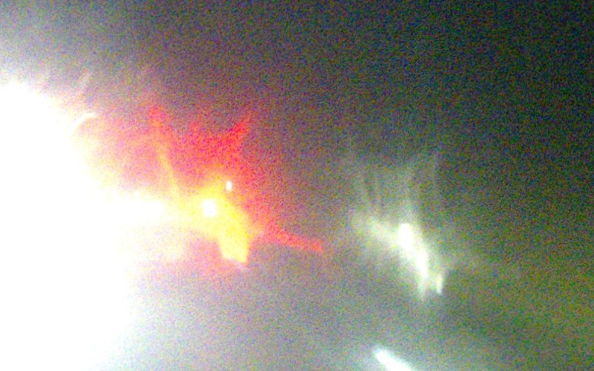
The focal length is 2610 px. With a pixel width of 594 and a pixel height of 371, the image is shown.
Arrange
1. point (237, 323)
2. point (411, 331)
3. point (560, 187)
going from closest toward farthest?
point (411, 331) → point (237, 323) → point (560, 187)

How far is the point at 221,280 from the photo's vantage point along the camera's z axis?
2681 centimetres

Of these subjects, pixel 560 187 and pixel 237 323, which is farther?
pixel 560 187

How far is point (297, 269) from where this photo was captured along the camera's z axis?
26.6 metres

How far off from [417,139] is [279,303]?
140 inches

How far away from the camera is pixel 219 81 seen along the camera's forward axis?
26767 mm

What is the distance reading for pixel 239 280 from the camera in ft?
87.9

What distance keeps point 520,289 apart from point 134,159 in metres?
4.89

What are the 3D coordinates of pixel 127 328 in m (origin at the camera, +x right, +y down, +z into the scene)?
(-1.74, 1.47, 26.83)

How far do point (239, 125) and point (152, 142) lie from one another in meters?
0.90

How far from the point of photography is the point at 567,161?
32868 millimetres

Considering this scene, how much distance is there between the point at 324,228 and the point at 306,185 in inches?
18.7

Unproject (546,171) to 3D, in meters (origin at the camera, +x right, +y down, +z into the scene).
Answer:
(3.09, -0.18, 32.68)

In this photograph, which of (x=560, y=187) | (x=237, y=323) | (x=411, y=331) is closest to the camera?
(x=411, y=331)

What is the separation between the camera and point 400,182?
77.8 ft

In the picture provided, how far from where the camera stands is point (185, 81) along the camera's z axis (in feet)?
87.4

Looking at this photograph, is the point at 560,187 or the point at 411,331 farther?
the point at 560,187

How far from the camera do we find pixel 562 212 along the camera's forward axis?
92.8ft

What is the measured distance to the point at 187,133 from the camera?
1052 inches

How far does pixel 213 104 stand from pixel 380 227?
357cm

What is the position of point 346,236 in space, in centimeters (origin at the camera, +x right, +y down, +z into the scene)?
(45, 46, 2381)

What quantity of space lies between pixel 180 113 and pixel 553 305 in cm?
640
